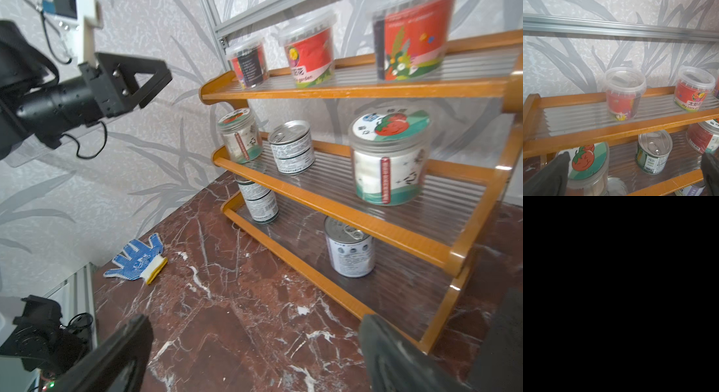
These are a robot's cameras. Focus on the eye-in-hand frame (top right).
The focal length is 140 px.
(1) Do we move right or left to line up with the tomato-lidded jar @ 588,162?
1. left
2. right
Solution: 1.
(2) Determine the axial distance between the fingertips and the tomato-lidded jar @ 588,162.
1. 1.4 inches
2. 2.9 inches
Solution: 2.
